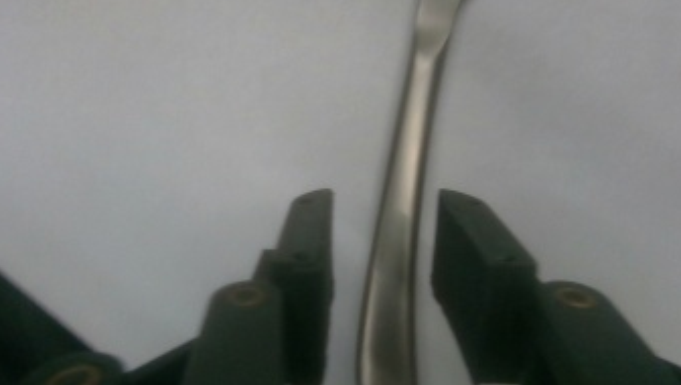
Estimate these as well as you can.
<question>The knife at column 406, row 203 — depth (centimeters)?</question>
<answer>14 centimeters</answer>
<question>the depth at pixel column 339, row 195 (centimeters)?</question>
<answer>14 centimeters</answer>
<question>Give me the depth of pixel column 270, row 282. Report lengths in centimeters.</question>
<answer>7 centimeters</answer>
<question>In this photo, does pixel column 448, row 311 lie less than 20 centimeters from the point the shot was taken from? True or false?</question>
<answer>true</answer>
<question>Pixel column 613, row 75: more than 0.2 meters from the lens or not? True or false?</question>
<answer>false</answer>
